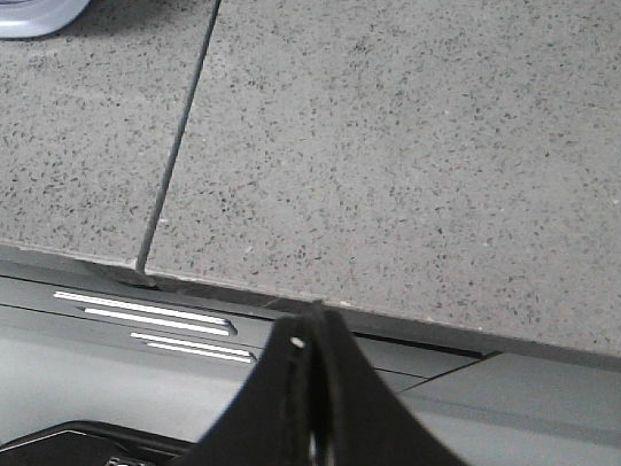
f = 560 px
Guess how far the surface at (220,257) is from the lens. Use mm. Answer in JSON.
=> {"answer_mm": 271}
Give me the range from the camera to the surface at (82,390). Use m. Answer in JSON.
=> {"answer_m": 1.026}
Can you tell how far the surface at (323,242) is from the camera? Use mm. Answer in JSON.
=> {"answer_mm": 274}
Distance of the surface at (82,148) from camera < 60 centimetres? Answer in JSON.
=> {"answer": true}
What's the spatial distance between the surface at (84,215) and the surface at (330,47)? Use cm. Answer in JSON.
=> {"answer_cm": 15.8}
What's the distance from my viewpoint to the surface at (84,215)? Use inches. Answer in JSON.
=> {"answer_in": 10.9}
